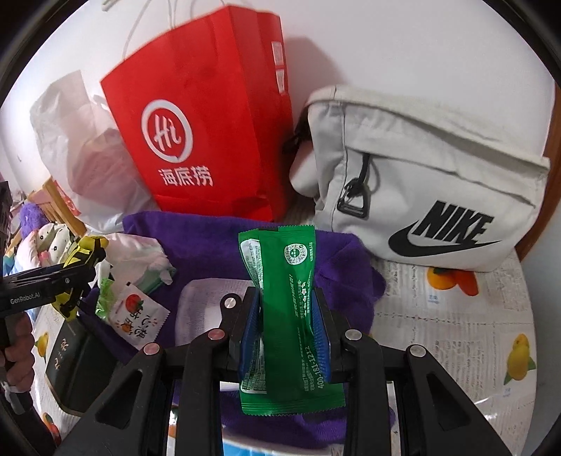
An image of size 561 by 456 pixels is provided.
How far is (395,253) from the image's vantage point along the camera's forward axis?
21.7 cm

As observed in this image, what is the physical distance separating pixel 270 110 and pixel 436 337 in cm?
30.0

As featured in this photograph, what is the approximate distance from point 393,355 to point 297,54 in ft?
1.06

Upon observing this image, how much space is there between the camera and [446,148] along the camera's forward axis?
14.4 cm

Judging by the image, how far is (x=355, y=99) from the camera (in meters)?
0.15

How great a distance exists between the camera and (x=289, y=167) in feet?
0.89

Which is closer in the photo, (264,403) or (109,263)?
(264,403)

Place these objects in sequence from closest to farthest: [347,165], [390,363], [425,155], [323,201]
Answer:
[390,363] → [425,155] → [347,165] → [323,201]

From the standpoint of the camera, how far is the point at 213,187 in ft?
0.82

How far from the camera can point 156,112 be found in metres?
0.18

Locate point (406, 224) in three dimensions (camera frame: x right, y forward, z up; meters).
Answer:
(0.118, 0.186, 0.013)

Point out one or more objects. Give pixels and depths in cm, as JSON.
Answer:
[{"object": "pale Nike pouch", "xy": [421, 182], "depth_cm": 16.2}, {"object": "green sachet", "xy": [291, 316], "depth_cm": 11.4}, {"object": "tabletop", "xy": [456, 323], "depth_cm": 17.1}]

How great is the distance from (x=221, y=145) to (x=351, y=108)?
134mm

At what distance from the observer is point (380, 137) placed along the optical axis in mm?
163

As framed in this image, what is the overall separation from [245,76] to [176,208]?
230 millimetres

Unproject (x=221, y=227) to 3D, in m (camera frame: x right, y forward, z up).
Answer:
(-0.082, 0.267, 0.014)

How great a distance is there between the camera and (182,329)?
0.589 feet
